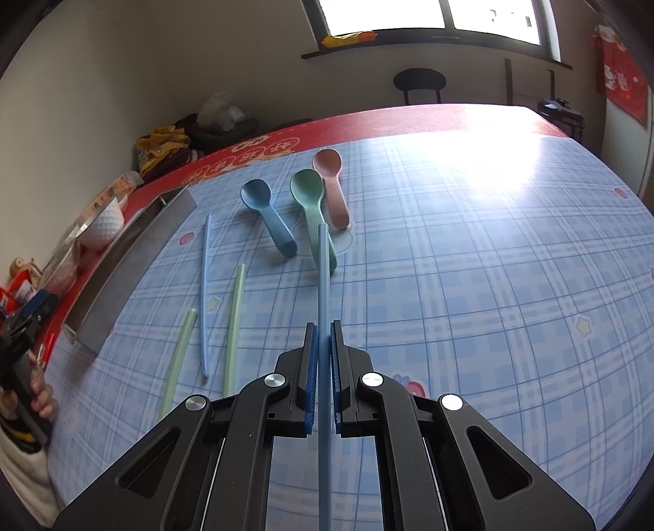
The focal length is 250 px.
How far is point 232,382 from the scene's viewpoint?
5.60 inches

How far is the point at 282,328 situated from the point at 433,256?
0.117 m

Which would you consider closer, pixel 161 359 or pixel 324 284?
pixel 324 284

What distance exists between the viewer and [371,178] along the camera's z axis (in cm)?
26.4

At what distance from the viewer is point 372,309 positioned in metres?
0.157

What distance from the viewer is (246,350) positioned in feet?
0.526

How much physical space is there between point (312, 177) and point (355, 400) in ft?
0.787

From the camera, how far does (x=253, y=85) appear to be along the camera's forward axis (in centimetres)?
97.4

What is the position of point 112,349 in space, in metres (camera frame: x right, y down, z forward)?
(-0.233, 0.086, 0.197)

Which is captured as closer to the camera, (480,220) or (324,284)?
(324,284)

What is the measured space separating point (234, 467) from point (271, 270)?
0.559ft

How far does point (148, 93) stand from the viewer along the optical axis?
81.5 cm

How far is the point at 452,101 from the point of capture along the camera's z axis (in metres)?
0.927

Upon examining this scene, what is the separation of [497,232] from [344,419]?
184mm

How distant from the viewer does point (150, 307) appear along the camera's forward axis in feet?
0.731

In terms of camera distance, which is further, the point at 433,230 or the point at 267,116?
the point at 267,116

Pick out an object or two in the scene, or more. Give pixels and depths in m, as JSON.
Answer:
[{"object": "blue chopstick", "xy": [323, 286], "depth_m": 0.137}, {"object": "pink spoon", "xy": [331, 184], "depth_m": 0.236}, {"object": "green spoon", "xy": [312, 204], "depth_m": 0.233}, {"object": "blue spoon", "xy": [266, 216], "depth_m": 0.229}]

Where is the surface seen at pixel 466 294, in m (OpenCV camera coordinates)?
(0.092, 0.015, 0.142)
